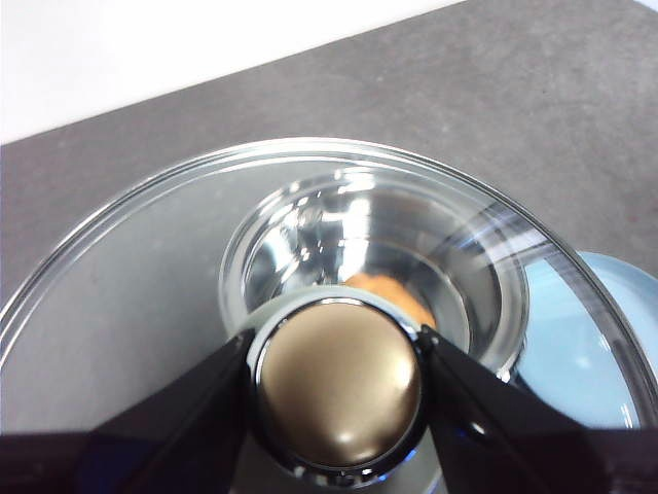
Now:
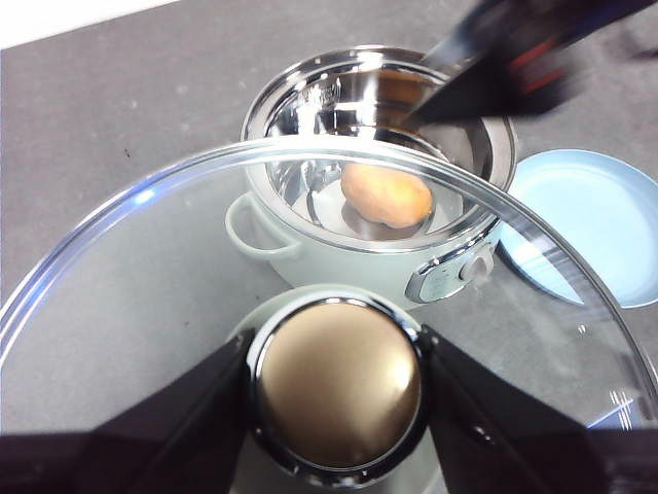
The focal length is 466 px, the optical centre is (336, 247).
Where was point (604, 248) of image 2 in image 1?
hidden
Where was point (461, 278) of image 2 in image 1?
hidden
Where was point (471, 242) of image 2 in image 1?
hidden
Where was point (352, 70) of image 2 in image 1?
[338, 191]
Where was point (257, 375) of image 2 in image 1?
moved
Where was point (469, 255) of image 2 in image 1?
hidden
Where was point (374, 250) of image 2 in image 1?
hidden
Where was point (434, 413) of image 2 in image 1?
on the gripper
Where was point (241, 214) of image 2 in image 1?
hidden
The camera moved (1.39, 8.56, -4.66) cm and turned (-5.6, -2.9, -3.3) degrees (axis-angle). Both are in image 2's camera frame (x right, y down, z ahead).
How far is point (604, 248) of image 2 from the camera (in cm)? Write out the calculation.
Same point in image 1: hidden, so can't triangulate
Estimated depth ≈ 50.0 cm
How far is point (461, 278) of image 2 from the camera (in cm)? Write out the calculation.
Same point in image 1: hidden, so can't triangulate
Estimated depth ≈ 40.4 cm
